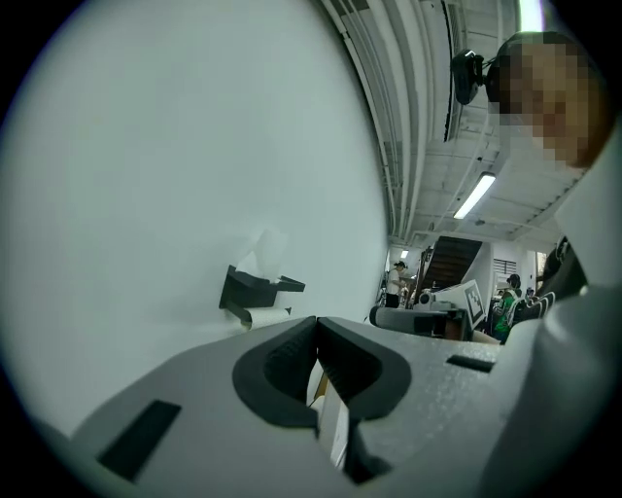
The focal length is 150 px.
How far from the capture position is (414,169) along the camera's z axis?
152.8 centimetres

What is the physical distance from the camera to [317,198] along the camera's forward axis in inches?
21.21

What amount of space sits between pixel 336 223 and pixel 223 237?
0.55 m

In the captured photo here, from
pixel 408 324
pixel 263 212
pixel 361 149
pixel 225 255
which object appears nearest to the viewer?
pixel 408 324

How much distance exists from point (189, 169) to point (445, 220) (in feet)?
13.17

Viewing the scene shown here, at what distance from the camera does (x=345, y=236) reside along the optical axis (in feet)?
2.81

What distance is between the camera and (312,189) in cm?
50.3

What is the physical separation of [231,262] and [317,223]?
0.36m

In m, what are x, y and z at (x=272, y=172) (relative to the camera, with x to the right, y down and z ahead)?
(-0.102, -0.192, 0.344)

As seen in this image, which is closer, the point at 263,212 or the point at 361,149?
the point at 263,212

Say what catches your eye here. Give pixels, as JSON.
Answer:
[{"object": "holder", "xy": [255, 288]}]

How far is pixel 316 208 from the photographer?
0.54m

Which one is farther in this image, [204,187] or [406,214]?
[406,214]

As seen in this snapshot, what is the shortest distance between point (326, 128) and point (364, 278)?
148.5cm

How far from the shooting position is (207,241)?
0.790 ft

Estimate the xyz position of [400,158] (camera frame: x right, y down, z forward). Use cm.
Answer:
(104.5, -106.5, 142.8)

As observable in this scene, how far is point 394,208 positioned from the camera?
2372 mm

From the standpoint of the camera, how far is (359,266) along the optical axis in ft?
4.15
